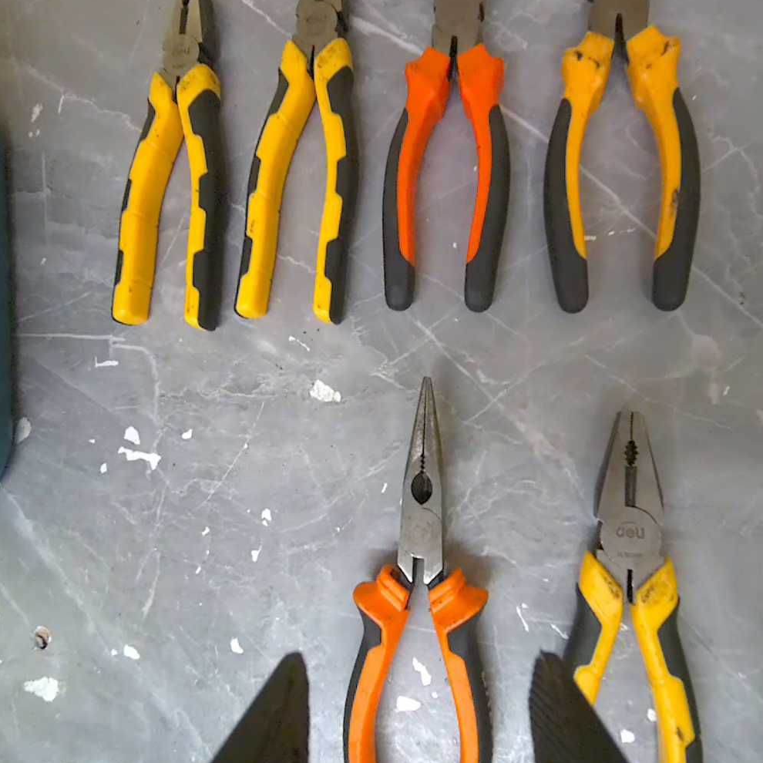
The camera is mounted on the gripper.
Input: How far left/right must the TCP travel to sit in line with the orange long-nosed pliers @ column 423, row 531? Roughly is fine.
Output: Right 5 millimetres.
Input: How far in front of the tool tip does the orange long-nosed pliers @ column 423, row 531 sit along the approach axis, ignoring sideways offset? Roughly is fine.
Output: 97 millimetres.
